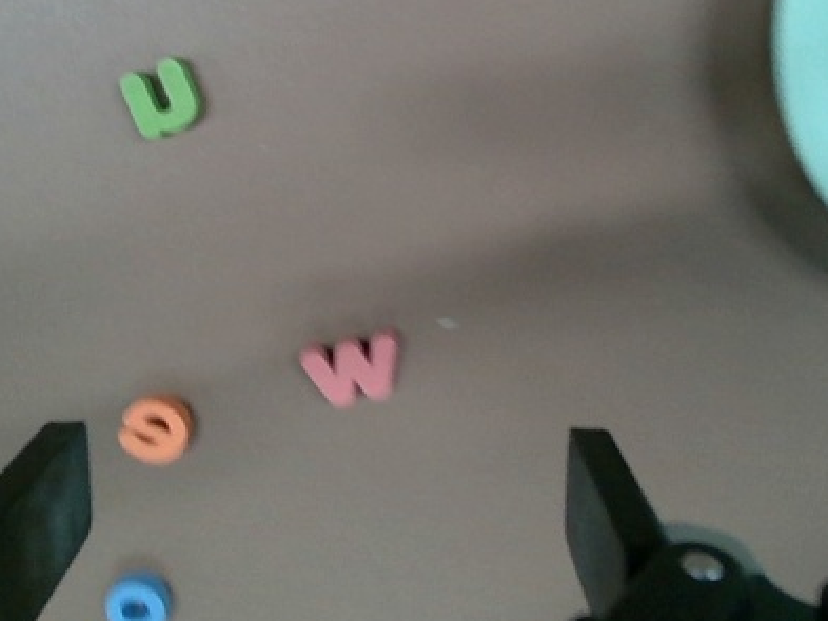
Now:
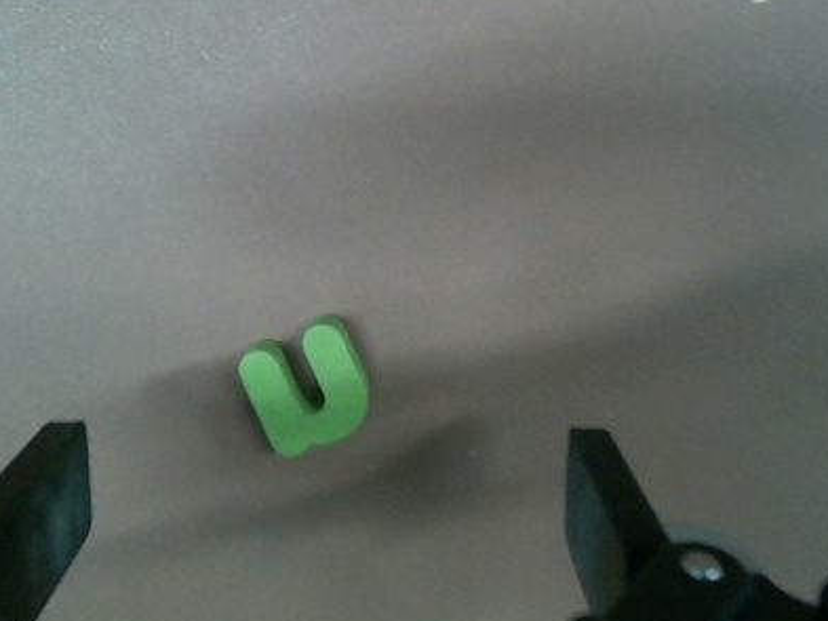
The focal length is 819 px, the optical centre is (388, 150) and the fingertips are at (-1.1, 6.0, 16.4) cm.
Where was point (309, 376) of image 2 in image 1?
[161, 89]
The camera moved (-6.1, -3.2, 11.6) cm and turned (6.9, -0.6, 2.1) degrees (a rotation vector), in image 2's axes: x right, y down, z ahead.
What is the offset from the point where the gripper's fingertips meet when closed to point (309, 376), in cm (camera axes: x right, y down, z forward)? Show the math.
Match in image 1: (161, 89)
Lens distortion: small
Without the rotation = (161, 89) rotated by (-6.9, 0.6, -2.1) degrees = (170, 196)
Parallax in y = 196 - 376 = -180 px
Pixels from centre = 196 - 150 = 46 px
Depth = (focal length * move down - pixels from centre * move ahead) / parallax = (819 * (-3.2) - 46 * 11.6) / (-180) = (-2620.8 - 533.6) / (-180) = -3154.4 / (-180) = 17.5 cm
Right of the camera = (x - centre x) * depth / focal length = (309 - 388) * 17.5 / 819 = -1.7 cm
Down from the camera = (y - centre y) * depth / focal length = (376 - 150) * 17.5 / 819 = 4.8 cm
From the fingertips = (right, down, depth) - fingertips = (-1.7, 4.8, 17.5) - (-1.1, 6.0, 16.4) = (-0.6, -1.2, 1.1) cm
Between the fingers? maybe
